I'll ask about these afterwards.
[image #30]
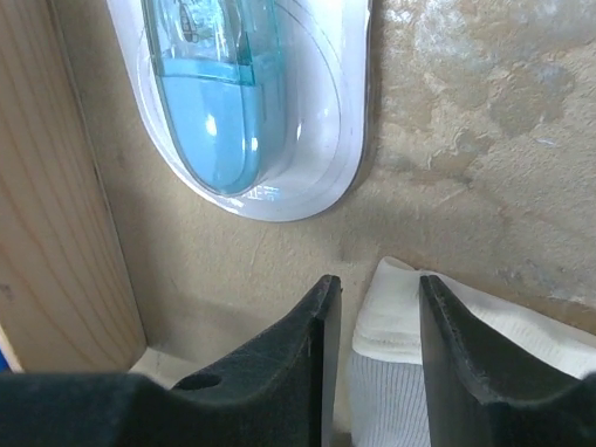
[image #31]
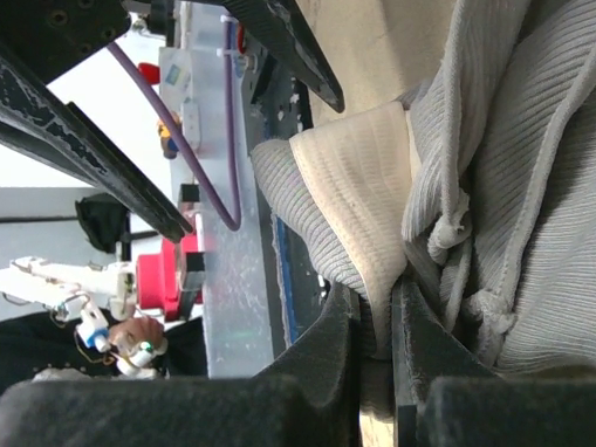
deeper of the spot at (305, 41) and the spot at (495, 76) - The spot at (305, 41)
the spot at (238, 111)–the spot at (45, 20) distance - 29.4 centimeters
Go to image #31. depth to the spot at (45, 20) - 17.6 centimeters
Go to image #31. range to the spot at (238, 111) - 46.7 centimeters
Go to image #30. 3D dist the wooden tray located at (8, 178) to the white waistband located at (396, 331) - 12.2 centimeters
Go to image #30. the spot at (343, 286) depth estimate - 16.5 centimeters
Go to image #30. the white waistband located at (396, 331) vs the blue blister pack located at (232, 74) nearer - The blue blister pack
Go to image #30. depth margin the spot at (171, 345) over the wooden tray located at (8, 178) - 7.2 centimeters
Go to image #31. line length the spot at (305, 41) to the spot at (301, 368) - 10.9 centimeters
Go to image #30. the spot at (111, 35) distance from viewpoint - 15.2 centimeters
